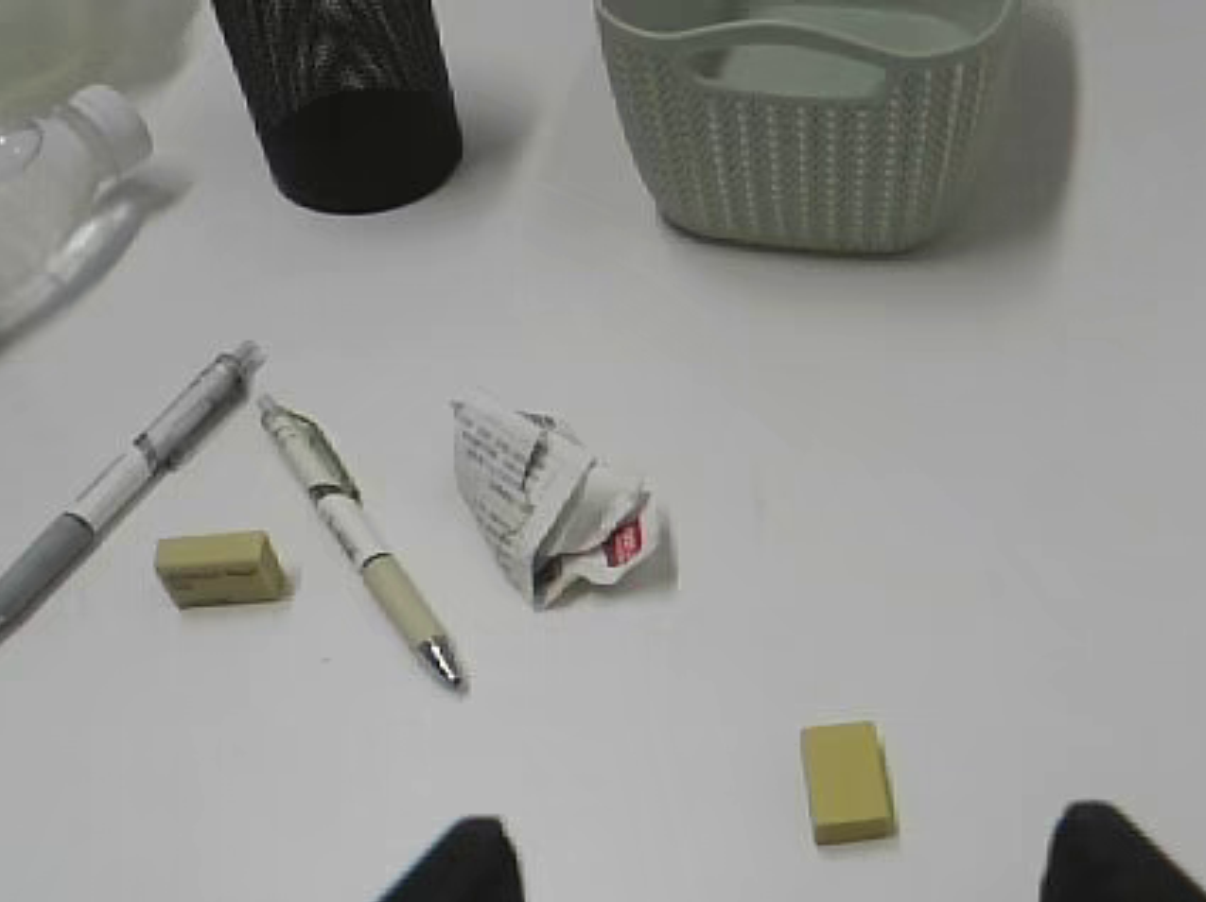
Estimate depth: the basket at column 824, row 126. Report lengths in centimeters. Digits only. 47.7
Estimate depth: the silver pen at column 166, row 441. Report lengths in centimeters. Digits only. 46.7
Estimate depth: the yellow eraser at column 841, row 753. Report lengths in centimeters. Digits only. 38.3
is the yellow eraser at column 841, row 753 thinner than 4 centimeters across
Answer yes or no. yes
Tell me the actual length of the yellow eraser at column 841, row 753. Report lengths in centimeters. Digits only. 3.4
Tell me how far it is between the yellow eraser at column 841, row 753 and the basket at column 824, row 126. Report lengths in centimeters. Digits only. 22.7
